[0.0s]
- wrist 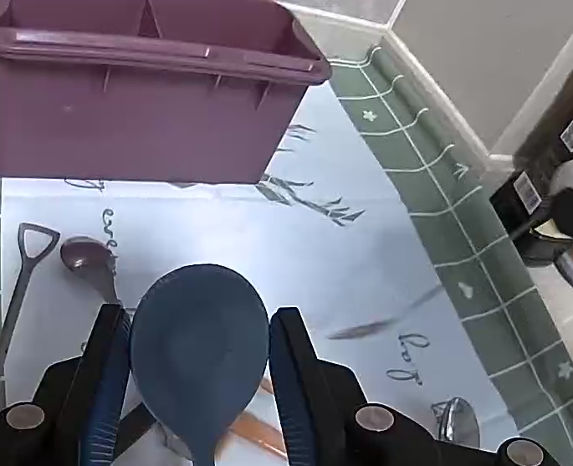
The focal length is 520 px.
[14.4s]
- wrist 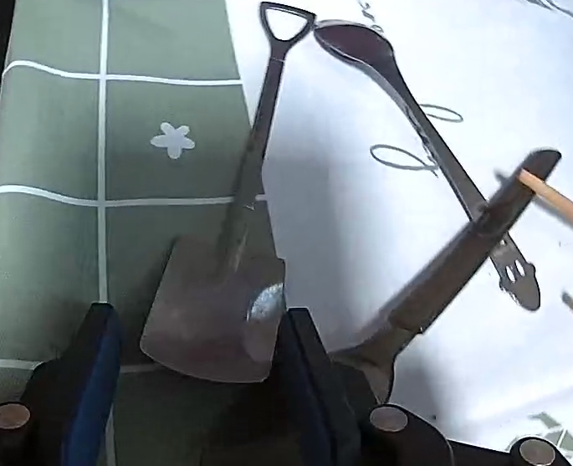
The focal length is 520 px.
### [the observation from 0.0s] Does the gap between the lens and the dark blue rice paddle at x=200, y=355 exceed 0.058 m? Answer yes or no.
Yes

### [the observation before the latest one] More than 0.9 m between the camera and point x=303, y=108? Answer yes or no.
No

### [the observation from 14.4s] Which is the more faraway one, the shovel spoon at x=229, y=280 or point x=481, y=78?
Looks like point x=481, y=78.

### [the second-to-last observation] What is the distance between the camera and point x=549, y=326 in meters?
Somewhere near 0.364 m.

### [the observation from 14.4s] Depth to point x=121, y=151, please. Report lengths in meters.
It's 0.145 m away.

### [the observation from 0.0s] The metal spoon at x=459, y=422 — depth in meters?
0.286 m from the camera.

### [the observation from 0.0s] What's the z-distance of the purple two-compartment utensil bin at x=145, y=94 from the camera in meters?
Estimated at 0.263 m.

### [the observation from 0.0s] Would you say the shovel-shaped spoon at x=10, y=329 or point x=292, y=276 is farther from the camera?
Farther: point x=292, y=276

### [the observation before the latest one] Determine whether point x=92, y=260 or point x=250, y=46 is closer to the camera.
point x=92, y=260

